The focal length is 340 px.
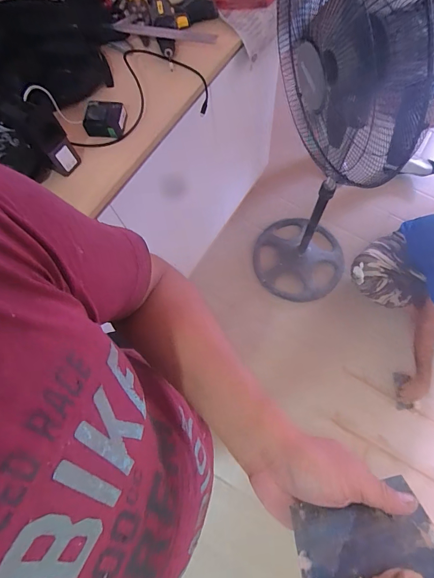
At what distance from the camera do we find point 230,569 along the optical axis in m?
1.227

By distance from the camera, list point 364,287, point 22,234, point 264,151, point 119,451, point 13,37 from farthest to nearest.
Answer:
1. point 264,151
2. point 364,287
3. point 13,37
4. point 119,451
5. point 22,234

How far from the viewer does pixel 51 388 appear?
0.662ft

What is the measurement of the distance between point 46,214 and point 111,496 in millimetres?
192

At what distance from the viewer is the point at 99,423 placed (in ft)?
0.743

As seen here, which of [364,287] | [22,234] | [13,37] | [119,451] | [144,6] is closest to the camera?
[22,234]

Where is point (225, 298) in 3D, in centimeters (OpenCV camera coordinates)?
(4.7, 4.6, 154.6)

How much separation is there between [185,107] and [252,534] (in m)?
1.429

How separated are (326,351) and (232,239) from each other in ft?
2.313

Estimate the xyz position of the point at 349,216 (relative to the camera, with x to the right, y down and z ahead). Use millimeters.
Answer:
(705, -382, 1709)

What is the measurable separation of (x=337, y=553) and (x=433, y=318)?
1186 millimetres

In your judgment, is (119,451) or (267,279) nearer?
(119,451)

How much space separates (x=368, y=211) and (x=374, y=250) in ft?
1.659

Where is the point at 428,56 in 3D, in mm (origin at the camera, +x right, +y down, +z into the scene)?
(377, -413, 561)

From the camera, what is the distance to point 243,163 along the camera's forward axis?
1.479 metres

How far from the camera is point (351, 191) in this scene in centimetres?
167.8

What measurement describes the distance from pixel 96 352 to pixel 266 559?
1356mm

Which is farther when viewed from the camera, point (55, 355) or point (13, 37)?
point (13, 37)

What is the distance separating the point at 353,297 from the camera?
4.716 ft

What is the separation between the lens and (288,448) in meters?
0.295

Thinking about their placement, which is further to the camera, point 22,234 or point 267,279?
point 267,279

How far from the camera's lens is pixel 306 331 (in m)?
1.471

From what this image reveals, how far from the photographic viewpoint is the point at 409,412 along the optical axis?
131.4 cm
